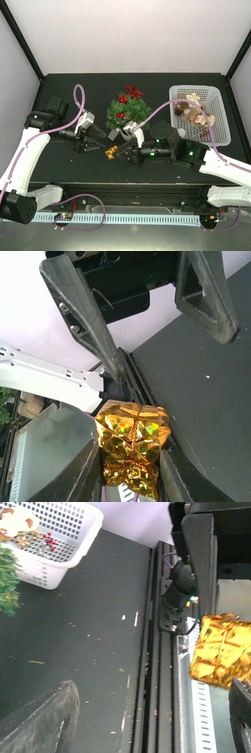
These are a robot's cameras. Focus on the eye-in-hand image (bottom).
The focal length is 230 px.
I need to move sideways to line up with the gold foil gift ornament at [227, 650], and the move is 35 mm right.
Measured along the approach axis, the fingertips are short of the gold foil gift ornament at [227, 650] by 22 mm.
